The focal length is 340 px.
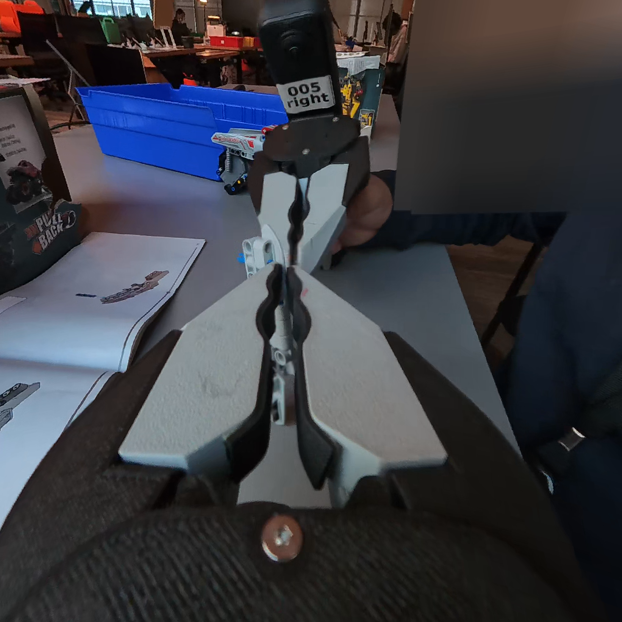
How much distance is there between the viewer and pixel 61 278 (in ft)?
0.95

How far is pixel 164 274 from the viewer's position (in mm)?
311

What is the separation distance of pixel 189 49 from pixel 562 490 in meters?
3.93

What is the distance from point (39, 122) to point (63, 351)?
207 mm

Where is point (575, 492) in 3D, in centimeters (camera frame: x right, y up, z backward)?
(16.2, -11.2, -22.9)

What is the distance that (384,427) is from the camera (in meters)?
0.07

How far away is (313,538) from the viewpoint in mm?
51

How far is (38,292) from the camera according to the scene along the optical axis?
26.5cm

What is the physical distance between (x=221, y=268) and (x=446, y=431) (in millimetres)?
289

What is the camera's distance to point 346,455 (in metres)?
0.07

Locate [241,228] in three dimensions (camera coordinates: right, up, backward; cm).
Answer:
(-8.4, 10.1, -40.0)

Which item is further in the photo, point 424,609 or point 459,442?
point 459,442

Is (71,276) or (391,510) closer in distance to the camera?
(391,510)

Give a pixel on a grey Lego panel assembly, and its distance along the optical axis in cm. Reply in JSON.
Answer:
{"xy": [282, 359], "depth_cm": 16.4}

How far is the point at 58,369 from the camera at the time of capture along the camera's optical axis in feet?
0.67

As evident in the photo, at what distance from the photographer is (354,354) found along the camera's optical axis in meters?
0.09

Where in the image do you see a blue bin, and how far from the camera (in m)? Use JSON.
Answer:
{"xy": [161, 130], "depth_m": 0.493}

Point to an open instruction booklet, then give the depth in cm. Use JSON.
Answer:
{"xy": [55, 333], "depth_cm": 22.4}

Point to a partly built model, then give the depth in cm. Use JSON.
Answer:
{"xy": [236, 156], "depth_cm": 44.1}

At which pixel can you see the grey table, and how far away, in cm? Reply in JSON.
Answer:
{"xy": [385, 311], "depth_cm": 29.8}

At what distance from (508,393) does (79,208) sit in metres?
0.42

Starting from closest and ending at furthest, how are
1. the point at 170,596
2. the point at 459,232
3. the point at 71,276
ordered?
the point at 170,596 → the point at 71,276 → the point at 459,232
